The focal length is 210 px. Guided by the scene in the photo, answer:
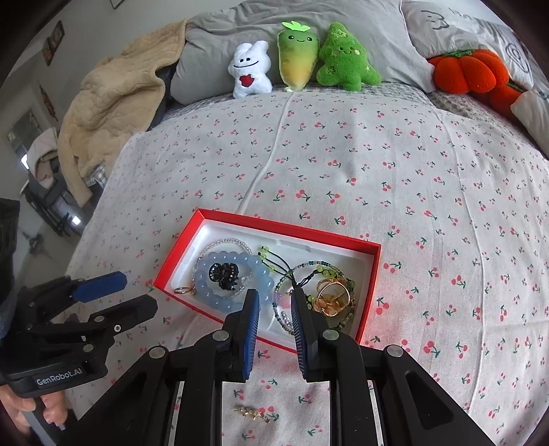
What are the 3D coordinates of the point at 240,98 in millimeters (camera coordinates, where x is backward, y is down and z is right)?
(-398, -325, -81)

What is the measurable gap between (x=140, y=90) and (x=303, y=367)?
3.066 feet

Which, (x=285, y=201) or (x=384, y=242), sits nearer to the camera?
(x=384, y=242)

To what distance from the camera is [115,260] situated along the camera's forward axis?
27.6cm

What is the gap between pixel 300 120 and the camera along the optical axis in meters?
0.31

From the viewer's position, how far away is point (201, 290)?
6.77 inches

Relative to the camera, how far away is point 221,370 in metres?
0.06

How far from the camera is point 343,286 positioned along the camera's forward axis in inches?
5.82

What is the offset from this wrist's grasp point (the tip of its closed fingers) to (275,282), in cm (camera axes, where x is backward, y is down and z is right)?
(-4.0, -0.3, -0.2)

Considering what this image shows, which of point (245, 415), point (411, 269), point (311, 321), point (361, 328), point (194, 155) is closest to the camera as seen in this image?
point (311, 321)

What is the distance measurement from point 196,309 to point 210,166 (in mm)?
268

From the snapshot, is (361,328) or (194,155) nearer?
(361,328)

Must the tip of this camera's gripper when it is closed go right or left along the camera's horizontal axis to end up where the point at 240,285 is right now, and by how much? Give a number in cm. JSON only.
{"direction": "left", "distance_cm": 3.1}

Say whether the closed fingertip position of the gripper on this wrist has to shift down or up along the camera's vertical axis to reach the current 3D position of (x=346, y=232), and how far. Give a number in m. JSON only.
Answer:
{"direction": "up", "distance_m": 0.045}

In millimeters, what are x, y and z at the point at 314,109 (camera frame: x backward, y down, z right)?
(-312, -229, 68)

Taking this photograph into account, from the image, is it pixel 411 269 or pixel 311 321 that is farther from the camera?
pixel 411 269

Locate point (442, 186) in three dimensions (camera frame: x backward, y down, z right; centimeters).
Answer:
(-21.5, -7.6, 22.8)

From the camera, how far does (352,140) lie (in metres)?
0.27

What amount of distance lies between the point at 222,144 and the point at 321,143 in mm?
178

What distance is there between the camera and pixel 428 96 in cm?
40.5

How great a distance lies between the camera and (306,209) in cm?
23.5

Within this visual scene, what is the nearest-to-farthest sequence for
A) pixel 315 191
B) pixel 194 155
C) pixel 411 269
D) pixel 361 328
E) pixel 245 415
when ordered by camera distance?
pixel 361 328, pixel 245 415, pixel 411 269, pixel 315 191, pixel 194 155

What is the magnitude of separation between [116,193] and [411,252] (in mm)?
682

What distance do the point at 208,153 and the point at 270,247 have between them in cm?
26.9

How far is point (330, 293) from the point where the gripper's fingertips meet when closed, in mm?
46

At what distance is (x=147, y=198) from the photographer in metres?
0.35

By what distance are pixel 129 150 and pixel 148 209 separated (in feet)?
1.29
